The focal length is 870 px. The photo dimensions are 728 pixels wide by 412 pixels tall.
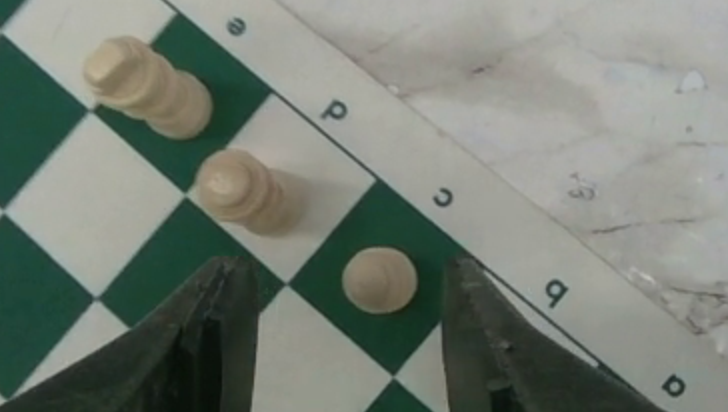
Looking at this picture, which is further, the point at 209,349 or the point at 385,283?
the point at 385,283

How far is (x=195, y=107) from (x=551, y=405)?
0.539 feet

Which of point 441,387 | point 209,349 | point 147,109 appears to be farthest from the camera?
point 441,387

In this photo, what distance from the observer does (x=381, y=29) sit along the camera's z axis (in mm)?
237

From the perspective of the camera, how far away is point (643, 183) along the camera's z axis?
8.87 inches

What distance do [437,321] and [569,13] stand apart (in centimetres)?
9.0

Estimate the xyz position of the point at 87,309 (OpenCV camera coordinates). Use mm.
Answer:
(-75, 28, 238)

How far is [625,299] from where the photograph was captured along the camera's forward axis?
8.74 inches

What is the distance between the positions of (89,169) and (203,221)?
0.036 meters

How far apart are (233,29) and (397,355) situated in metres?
0.100

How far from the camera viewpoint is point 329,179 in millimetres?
234

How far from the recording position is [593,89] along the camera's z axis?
0.229 meters

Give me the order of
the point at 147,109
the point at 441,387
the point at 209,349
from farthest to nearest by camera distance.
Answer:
the point at 441,387 → the point at 147,109 → the point at 209,349

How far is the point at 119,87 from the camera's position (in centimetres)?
19.2

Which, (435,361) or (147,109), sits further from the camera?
(435,361)

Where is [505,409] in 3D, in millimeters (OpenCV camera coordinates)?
(14, 20, 85)

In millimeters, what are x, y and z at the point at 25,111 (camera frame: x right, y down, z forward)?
(-96, -27, 245)

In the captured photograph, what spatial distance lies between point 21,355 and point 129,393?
0.167m

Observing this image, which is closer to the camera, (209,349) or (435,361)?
(209,349)

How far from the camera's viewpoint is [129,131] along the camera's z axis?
241 mm

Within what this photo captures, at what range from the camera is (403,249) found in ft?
0.755

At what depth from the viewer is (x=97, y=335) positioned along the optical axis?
237mm

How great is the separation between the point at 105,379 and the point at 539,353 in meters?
0.048
